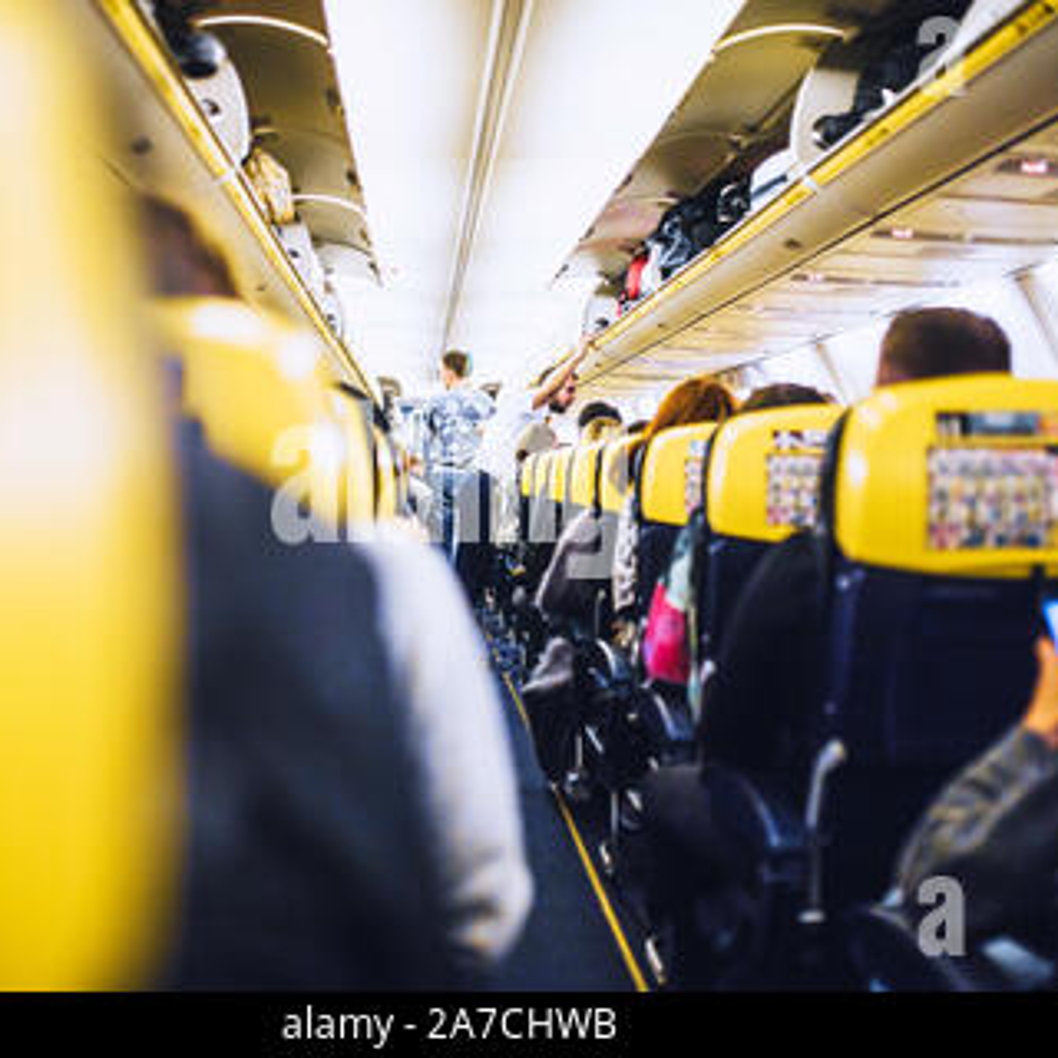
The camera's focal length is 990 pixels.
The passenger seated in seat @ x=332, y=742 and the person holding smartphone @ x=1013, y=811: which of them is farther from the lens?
the person holding smartphone
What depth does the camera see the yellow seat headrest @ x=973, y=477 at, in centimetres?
134.0 cm
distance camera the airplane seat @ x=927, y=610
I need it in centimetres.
140.7 cm
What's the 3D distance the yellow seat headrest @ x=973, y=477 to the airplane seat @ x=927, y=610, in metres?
0.199 m
